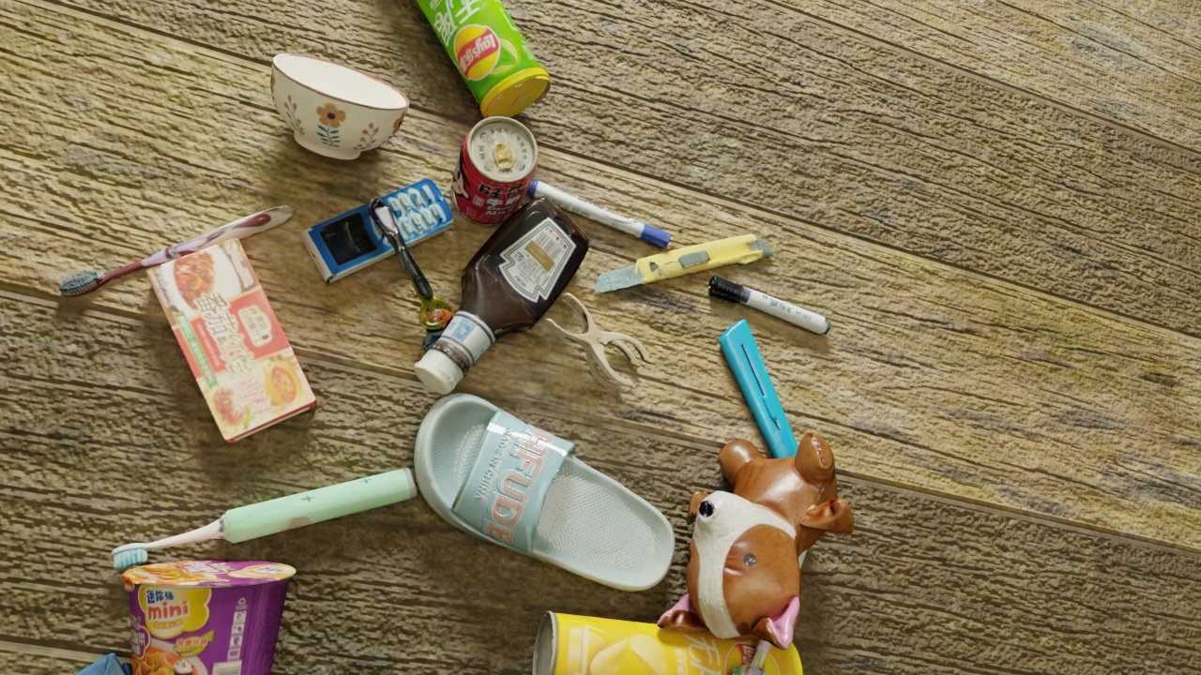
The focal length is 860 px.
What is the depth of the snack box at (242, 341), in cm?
69.3
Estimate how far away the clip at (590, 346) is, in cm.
77.4
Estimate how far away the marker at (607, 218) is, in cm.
81.7
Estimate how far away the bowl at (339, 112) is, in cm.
73.4
